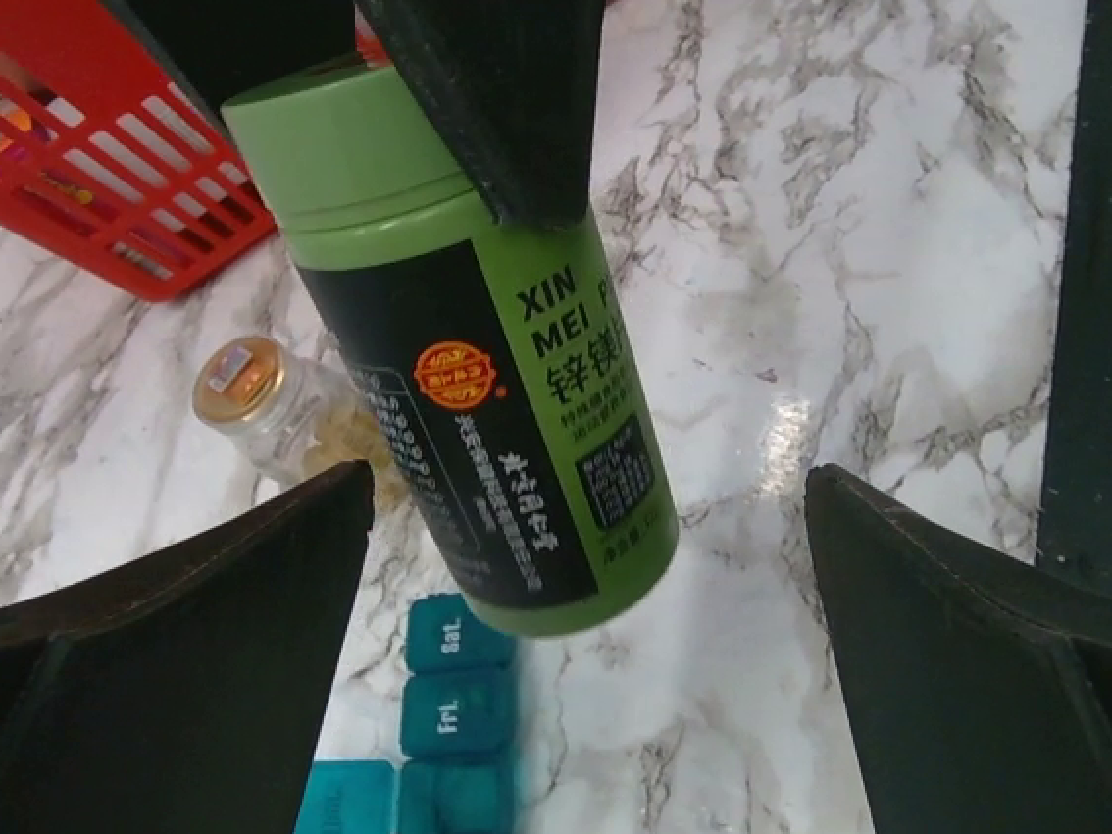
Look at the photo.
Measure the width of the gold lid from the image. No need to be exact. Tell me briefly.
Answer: 38mm, roughly.
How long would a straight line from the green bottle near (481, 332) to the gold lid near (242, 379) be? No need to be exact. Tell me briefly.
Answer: Just about 205mm.
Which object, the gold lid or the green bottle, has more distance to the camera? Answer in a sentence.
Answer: The gold lid is more distant.
